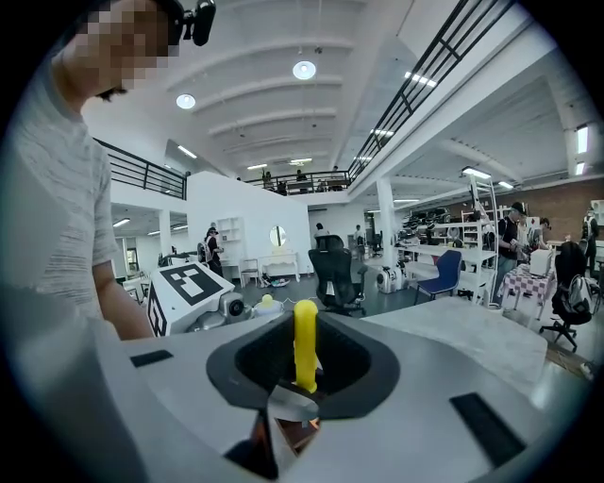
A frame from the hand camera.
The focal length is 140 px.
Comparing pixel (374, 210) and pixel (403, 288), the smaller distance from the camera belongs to pixel (403, 288).
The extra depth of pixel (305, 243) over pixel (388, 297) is 172 centimeters.
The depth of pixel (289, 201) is 398 centimeters.
